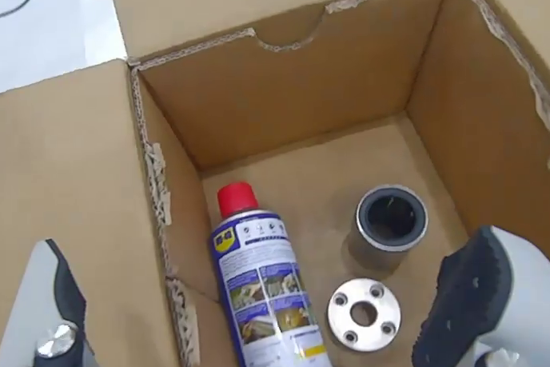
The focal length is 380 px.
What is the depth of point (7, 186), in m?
0.218
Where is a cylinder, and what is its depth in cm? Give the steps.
Pixel: (389, 224)
Endpoints: (358, 203), (409, 249)
Apparent size = √((409 − 358)² + (249 − 203)²) = 69 px
Real size ≈ 4.9 cm
Depth = focal length × real size ÷ apparent size = 380 × 4.9 ÷ 69 = 27.0 cm
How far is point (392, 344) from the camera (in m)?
0.308
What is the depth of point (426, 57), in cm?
30.5
